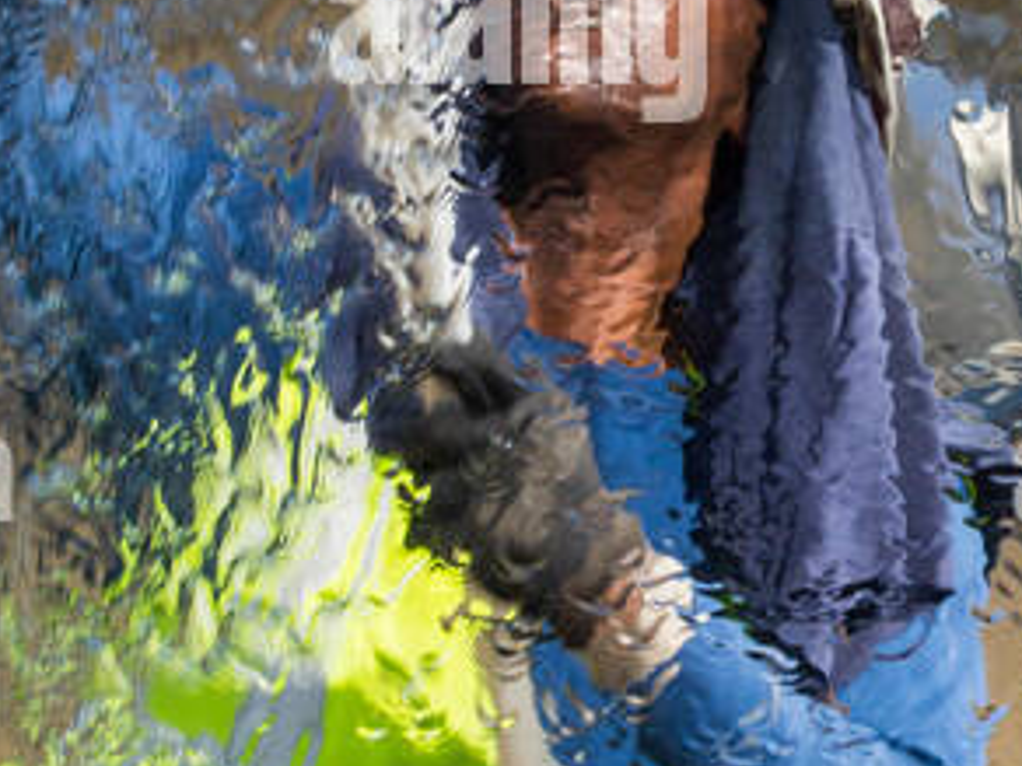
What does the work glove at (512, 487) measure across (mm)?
95 mm

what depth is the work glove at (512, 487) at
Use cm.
179.3 cm

